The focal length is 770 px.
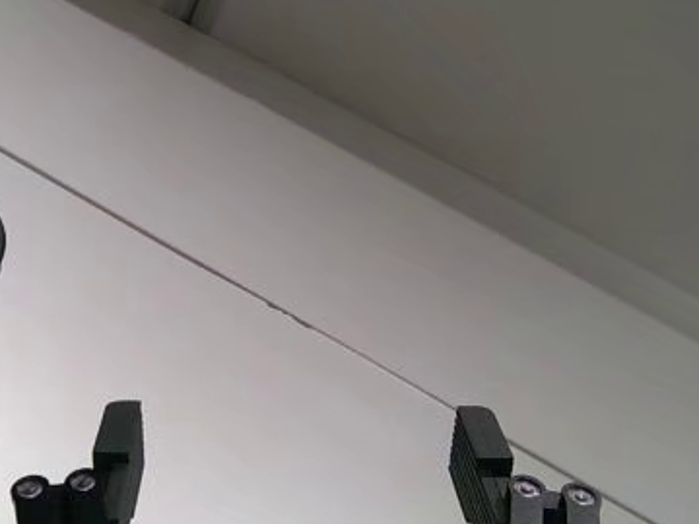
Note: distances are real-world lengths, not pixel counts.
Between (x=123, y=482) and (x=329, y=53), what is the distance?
33.11 inches

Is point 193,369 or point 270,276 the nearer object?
point 193,369

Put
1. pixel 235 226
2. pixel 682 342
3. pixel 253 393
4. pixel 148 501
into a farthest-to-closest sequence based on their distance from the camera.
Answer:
1. pixel 682 342
2. pixel 235 226
3. pixel 253 393
4. pixel 148 501

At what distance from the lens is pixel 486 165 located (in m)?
0.985

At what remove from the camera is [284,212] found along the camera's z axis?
0.610 m

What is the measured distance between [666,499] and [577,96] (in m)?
0.527

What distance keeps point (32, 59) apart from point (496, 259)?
47.3 centimetres

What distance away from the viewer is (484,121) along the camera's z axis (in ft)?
3.149

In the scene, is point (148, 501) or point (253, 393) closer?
point (148, 501)

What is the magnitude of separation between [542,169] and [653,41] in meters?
0.190

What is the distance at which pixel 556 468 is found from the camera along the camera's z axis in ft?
1.688

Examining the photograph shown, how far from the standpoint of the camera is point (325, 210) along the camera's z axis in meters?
0.658

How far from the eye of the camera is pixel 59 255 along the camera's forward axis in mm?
403

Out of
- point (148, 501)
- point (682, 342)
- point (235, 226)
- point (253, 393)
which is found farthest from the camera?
point (682, 342)

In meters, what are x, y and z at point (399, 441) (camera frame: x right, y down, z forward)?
(0.026, 0.100, 0.440)

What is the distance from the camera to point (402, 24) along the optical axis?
3.006 feet

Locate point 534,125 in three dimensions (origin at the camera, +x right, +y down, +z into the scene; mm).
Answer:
(223, -168, 957)

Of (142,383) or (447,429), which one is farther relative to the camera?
(447,429)

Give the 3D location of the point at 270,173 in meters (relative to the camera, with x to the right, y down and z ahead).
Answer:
(-0.069, -0.077, 0.659)

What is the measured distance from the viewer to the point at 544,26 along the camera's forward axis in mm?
905

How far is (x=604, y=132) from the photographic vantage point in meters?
0.953

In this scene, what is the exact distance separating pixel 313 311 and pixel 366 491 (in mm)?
146

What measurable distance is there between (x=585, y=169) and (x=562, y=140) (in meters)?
0.048
